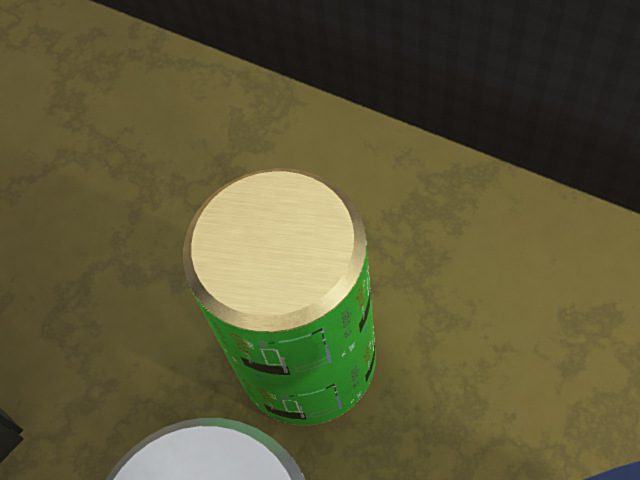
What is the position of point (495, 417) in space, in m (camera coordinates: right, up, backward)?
(0.080, -0.081, -0.373)

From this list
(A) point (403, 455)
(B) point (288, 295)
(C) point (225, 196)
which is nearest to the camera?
(B) point (288, 295)

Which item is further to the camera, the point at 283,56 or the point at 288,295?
the point at 283,56

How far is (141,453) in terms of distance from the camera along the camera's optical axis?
26.8cm

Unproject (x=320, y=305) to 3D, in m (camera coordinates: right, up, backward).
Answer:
(0.000, -0.022, -0.276)

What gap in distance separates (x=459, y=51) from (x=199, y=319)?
0.921ft

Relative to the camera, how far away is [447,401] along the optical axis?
1.244 ft

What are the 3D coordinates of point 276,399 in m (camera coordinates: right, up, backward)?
(-0.018, -0.067, -0.345)

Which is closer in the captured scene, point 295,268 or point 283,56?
point 295,268

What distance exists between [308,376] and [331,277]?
0.06 m

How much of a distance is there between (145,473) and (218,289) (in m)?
0.07

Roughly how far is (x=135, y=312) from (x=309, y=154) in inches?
5.02

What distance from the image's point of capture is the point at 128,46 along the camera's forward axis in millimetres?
504

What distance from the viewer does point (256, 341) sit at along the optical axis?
286mm

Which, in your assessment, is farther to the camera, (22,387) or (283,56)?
(283,56)

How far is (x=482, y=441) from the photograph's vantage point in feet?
1.21

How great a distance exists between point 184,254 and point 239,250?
21mm

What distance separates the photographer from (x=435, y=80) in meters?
0.61

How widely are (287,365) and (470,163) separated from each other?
18.7cm

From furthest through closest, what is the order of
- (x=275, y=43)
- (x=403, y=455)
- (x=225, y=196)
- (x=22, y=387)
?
(x=275, y=43), (x=22, y=387), (x=403, y=455), (x=225, y=196)

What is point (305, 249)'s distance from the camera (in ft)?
0.94

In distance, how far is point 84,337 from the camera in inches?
16.20

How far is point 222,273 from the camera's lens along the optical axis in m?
0.28
